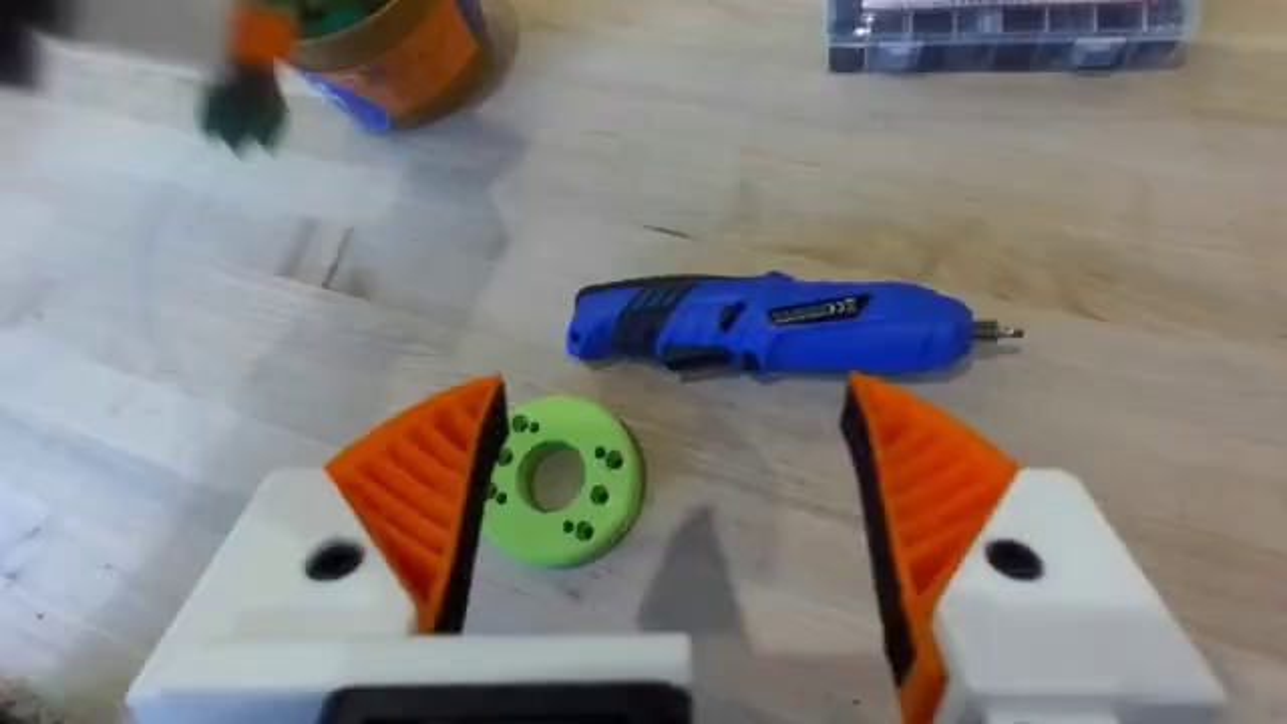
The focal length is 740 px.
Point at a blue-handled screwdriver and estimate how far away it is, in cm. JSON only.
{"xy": [771, 322], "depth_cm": 36.5}
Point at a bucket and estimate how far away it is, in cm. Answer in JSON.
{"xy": [395, 69], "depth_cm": 45.6}
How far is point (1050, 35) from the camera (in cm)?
40.3
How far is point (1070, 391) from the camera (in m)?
0.362
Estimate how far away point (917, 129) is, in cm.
43.2
